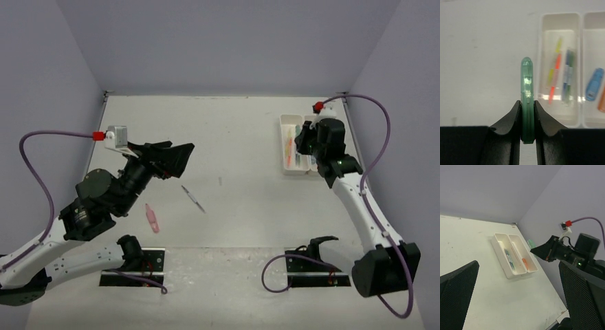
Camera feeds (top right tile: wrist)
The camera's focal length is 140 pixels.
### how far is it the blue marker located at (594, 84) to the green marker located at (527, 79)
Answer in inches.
10.1in.

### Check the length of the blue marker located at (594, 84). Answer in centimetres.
8.8cm.

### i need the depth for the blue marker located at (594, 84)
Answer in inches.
12.8in.

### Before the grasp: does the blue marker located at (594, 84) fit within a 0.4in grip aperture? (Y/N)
N.

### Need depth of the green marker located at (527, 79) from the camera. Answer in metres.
0.126m.

